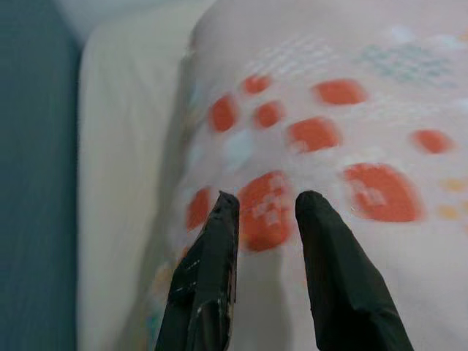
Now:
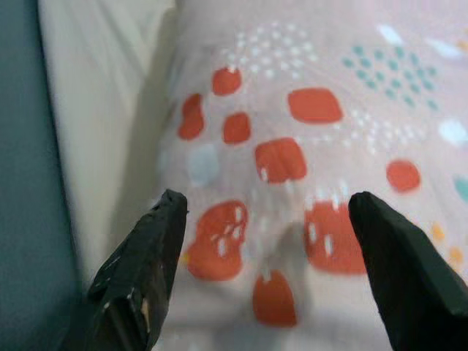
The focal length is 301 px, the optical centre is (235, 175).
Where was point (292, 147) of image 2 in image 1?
moved
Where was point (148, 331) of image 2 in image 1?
on the gripper
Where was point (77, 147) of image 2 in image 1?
[97, 157]
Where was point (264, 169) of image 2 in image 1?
moved
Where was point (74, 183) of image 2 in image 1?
[89, 188]
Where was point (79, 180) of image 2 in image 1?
[94, 185]
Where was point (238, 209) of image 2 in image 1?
moved
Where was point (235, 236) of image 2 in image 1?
moved
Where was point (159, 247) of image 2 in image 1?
on the gripper
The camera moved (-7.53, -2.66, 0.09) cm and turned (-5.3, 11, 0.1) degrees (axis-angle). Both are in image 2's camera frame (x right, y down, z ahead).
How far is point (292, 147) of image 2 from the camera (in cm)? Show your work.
Match in image 1: it moved, so can't triangulate
Estimated depth ≈ 15.7 cm
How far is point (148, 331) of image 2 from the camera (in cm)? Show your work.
Match in image 1: it moves with the camera, so can't triangulate
Estimated depth ≈ 7.3 cm
